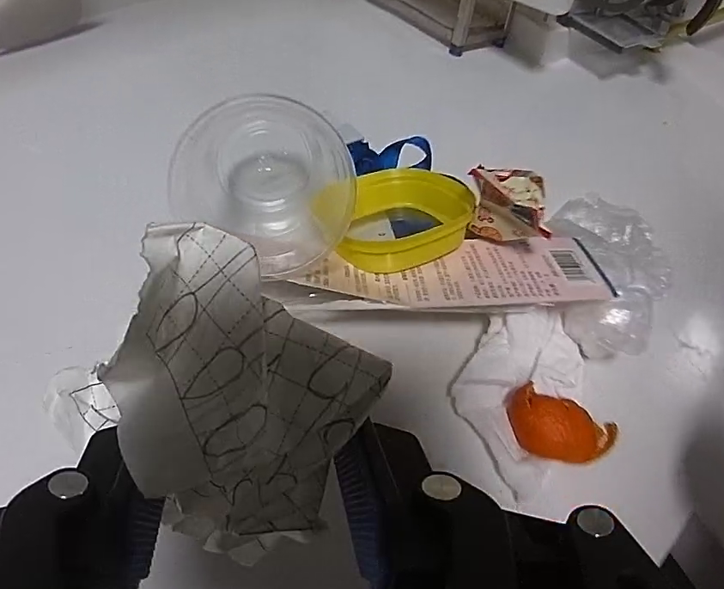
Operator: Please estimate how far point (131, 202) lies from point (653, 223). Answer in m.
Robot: 0.353 metres
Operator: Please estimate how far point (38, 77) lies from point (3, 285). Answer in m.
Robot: 0.211 metres
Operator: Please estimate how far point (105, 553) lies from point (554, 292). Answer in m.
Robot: 0.199 metres
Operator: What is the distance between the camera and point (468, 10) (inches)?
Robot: 16.0 inches
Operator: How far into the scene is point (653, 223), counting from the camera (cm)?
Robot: 34.6 centimetres
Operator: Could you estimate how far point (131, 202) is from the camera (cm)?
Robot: 26.4 centimetres
